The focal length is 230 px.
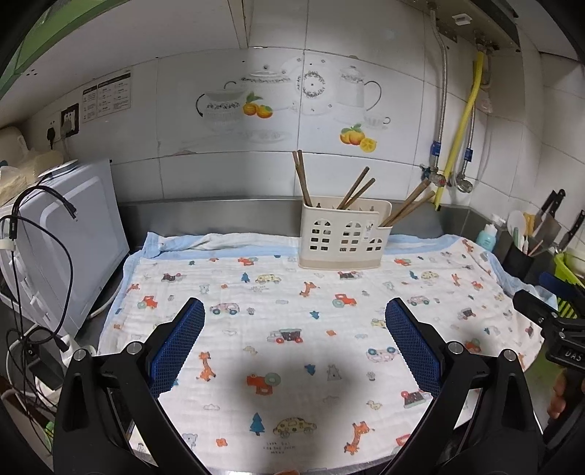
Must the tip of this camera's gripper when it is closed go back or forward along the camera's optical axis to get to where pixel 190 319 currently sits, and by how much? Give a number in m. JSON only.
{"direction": "back", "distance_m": 0.037}

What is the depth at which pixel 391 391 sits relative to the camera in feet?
0.786

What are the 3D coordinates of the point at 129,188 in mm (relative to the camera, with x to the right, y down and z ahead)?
(-428, -123, 458)

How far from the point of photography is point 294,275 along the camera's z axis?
18.07 inches

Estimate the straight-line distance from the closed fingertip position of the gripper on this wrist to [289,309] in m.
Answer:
0.263

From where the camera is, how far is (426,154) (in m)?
0.536

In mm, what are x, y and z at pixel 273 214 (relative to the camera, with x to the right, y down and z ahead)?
(-51, -51, 530)

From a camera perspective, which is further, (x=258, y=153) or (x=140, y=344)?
(x=258, y=153)

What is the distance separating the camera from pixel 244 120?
0.439m

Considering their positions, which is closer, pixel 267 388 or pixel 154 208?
pixel 267 388

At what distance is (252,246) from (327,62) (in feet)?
1.541

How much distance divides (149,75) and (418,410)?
79.8 centimetres

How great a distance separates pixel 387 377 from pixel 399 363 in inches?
1.32

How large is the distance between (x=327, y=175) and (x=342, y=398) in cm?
47.0

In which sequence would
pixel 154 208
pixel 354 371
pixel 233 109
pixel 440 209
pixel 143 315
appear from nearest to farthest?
pixel 354 371, pixel 143 315, pixel 233 109, pixel 154 208, pixel 440 209

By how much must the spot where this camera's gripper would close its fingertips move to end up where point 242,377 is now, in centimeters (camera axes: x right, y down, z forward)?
(-7.1, 15.7, 12.6)

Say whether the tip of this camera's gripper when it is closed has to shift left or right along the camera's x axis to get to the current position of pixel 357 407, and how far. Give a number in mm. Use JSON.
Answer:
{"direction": "right", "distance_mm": 82}

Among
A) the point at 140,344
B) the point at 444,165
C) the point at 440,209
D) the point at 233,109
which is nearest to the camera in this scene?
the point at 140,344

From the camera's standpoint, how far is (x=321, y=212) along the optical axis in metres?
0.416

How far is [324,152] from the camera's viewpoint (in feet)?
1.654

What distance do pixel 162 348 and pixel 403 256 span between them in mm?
586

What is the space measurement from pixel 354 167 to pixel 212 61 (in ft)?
1.400

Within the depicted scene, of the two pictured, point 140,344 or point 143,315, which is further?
point 143,315

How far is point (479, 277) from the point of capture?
46.4cm

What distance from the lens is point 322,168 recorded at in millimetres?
524

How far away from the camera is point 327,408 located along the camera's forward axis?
224 millimetres

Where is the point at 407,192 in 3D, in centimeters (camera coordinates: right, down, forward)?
(33.0, -12.8, 59.2)
